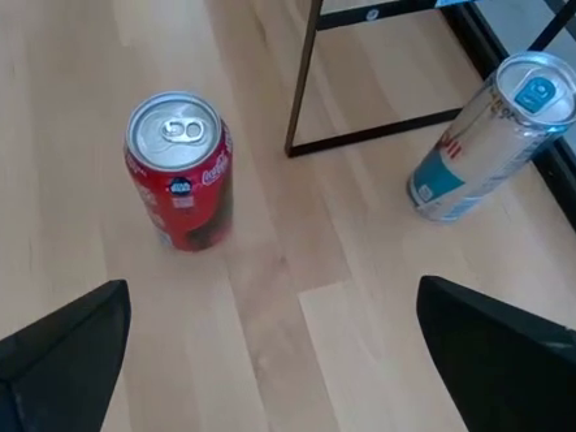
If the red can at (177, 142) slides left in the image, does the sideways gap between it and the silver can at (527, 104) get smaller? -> No
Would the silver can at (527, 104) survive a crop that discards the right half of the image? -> No
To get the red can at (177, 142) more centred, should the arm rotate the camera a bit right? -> No
